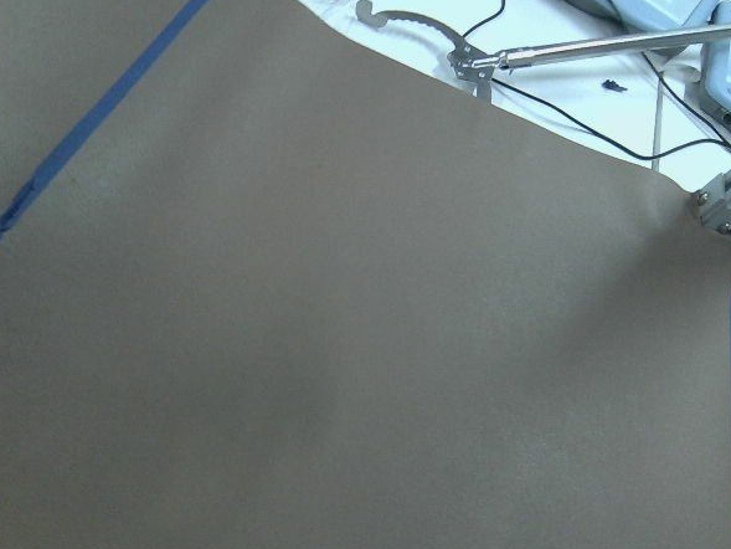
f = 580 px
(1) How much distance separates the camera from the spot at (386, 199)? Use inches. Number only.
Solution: 13.4
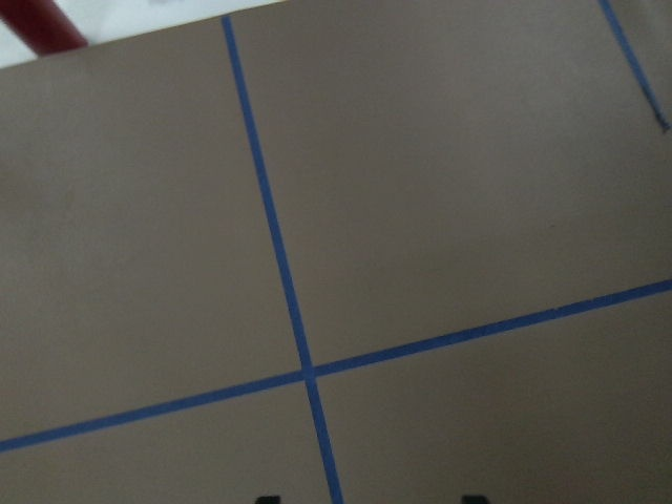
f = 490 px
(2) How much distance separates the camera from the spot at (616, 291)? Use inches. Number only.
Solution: 17.7
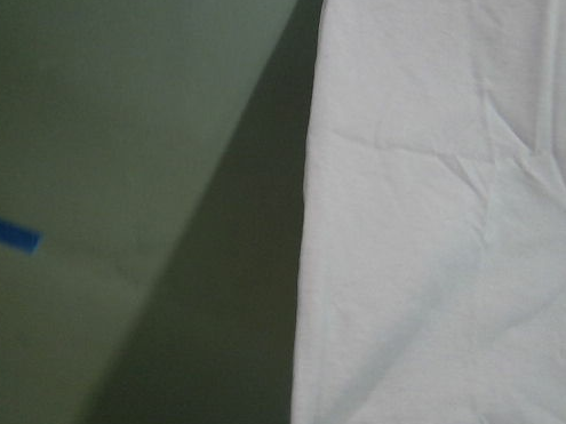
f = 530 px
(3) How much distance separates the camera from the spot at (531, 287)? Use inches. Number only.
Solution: 10.3
